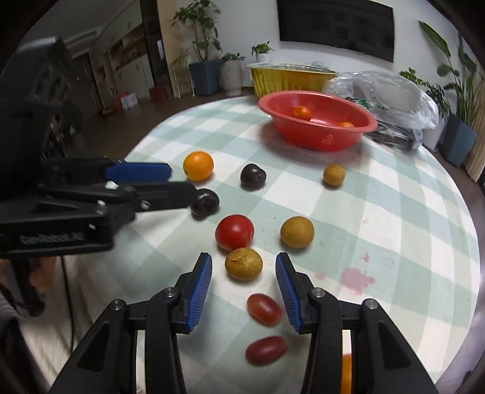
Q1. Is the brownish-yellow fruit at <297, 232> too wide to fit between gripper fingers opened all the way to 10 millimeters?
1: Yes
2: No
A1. 1: Yes

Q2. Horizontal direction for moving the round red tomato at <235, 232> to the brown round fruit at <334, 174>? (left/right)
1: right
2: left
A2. 1: right

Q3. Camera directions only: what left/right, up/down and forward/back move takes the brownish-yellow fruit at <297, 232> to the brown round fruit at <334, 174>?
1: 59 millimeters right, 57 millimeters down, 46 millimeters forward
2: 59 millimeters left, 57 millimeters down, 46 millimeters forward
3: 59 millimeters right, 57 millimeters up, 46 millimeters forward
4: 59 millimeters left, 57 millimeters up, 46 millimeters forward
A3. 3: 59 millimeters right, 57 millimeters up, 46 millimeters forward

